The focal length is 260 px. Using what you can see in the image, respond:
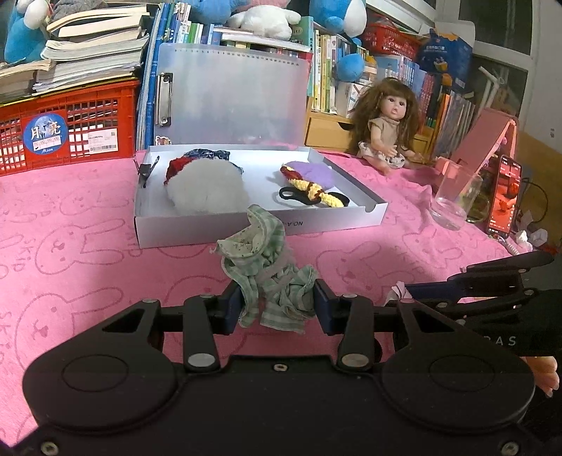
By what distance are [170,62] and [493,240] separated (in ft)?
2.264

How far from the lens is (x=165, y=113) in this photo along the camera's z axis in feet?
1.325

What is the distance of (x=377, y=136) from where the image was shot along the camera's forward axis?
56.4 centimetres

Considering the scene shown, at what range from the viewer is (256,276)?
0.138 m

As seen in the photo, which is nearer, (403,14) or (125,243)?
(125,243)

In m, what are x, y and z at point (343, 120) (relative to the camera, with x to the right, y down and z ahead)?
(0.161, -0.255, 0.614)

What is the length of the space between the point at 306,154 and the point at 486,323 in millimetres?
441

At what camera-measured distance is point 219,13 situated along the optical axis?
40.7cm

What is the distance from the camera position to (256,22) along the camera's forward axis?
0.455m

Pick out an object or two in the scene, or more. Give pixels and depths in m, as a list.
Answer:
- limp checked cloth (267, 277): 0.138 m

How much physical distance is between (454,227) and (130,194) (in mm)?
503

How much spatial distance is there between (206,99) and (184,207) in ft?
0.933

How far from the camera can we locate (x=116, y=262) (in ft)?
0.660

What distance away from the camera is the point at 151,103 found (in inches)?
15.94

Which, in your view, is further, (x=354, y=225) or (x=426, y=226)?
(x=426, y=226)

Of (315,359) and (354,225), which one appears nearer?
(315,359)

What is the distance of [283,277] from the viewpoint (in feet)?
0.457

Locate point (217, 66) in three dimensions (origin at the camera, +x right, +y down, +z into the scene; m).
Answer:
(-0.117, -0.292, 0.424)
